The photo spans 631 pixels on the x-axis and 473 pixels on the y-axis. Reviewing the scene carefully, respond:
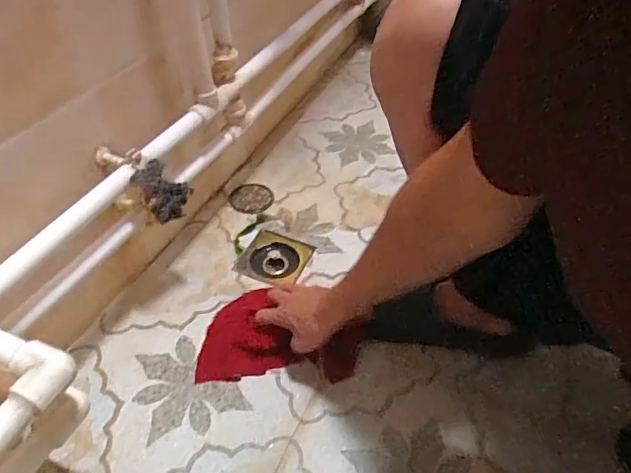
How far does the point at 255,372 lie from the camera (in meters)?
0.64

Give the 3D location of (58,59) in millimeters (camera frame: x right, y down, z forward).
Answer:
(-271, -187, 511)

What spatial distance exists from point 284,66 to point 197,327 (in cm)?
51.7

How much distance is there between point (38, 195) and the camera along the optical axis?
21.05 inches

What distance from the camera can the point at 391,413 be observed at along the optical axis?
587 mm

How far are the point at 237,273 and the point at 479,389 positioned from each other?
0.38m

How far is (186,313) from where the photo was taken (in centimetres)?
69.6

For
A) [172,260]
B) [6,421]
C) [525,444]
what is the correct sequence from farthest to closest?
[172,260] > [525,444] > [6,421]

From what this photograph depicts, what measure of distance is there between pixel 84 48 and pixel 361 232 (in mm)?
474

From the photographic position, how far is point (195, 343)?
2.166 ft

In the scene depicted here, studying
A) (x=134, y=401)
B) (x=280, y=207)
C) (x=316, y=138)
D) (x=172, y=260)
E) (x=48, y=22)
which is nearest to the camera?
(x=48, y=22)

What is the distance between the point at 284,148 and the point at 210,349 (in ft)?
1.56

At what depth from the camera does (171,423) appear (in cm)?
58.1

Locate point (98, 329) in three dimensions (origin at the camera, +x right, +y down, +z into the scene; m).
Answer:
(-0.301, 0.129, 0.669)

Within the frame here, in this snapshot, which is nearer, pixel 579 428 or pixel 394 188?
pixel 579 428

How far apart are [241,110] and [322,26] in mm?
320

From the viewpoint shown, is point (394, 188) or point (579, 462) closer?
point (579, 462)

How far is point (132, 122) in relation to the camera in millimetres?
632

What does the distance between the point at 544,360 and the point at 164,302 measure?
1.695 ft

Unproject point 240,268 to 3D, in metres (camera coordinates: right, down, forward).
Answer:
(-0.118, 0.050, 0.757)

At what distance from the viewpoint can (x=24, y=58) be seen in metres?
0.48

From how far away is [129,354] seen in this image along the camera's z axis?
2.124 feet

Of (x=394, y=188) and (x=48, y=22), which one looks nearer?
(x=48, y=22)
